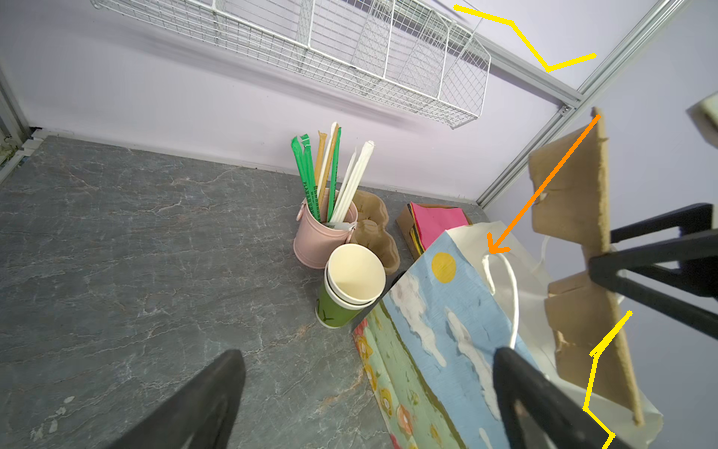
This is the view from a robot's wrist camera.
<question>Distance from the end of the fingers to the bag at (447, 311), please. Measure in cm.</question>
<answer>Estimated at 19.3cm.</answer>
